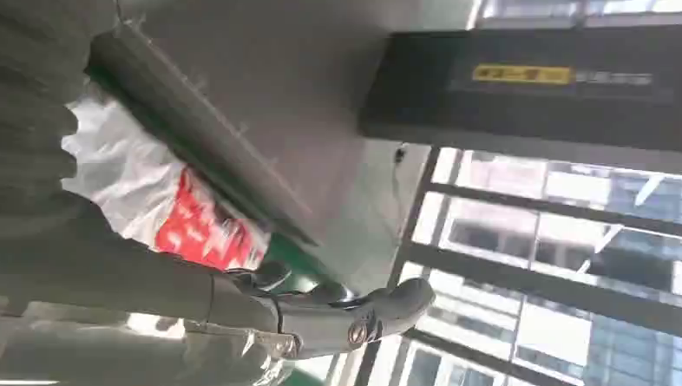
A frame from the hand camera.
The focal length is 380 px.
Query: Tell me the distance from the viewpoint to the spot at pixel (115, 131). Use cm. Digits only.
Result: 23.8
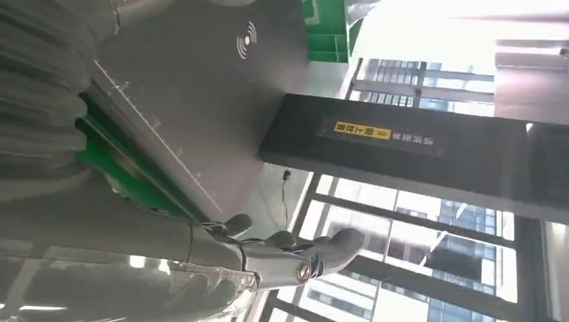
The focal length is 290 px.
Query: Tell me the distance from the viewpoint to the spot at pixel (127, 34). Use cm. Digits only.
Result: 25.0
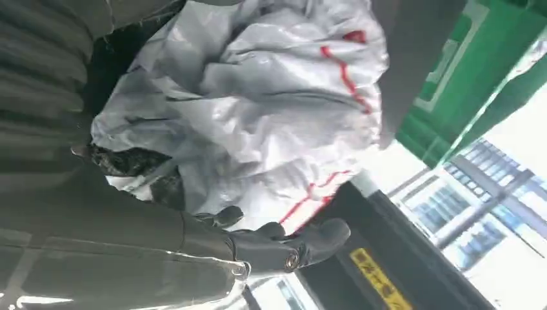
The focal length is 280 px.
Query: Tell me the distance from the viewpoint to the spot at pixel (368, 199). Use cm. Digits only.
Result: 40.8
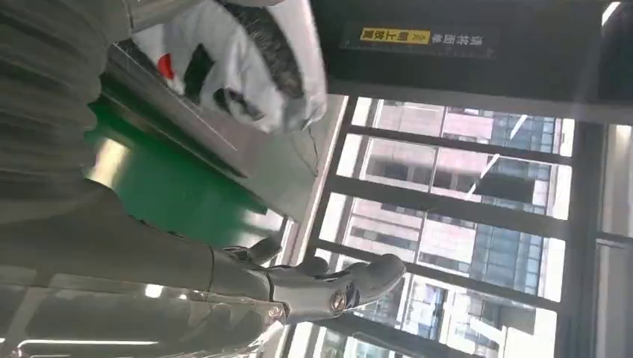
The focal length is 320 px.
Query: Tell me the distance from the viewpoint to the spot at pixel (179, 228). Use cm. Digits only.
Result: 46.6
